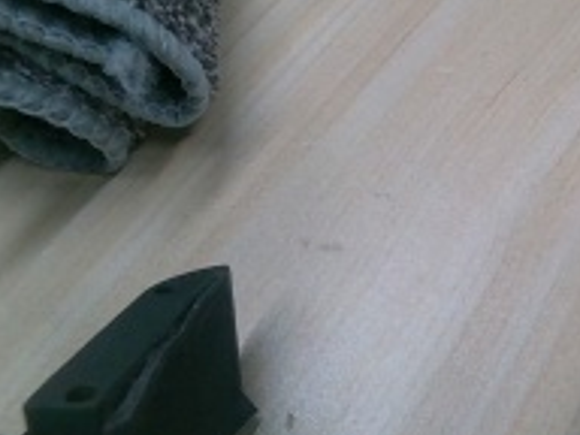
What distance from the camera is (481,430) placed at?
0.100m

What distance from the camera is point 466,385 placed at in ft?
0.343

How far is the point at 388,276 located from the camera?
0.387 ft

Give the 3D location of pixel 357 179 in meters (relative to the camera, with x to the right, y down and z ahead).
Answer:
(0.014, -0.007, 0.131)

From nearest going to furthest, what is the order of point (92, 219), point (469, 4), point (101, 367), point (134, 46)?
point (101, 367) → point (134, 46) → point (92, 219) → point (469, 4)

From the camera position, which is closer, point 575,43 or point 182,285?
point 182,285

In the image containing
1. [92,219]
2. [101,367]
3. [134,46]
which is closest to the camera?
[101,367]

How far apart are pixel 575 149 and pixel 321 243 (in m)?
0.056

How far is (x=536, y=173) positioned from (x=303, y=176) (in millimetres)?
46

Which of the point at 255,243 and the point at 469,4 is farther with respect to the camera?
the point at 469,4

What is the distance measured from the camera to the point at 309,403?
0.352 feet

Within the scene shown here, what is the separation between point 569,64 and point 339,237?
0.067 meters

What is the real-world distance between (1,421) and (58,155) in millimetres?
50

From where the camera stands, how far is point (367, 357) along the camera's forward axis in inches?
4.32

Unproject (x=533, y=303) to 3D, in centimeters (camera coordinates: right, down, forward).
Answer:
(4.3, 1.5, 11.1)

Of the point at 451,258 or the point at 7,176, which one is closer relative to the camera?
the point at 451,258

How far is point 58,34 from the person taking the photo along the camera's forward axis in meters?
0.109

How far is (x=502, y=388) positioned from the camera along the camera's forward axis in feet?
0.339

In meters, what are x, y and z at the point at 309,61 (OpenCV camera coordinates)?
(0.005, -0.034, 0.150)

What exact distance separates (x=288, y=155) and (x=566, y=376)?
0.226ft

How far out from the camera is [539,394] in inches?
4.01

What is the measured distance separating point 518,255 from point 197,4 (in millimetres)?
75

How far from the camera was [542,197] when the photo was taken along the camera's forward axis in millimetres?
123
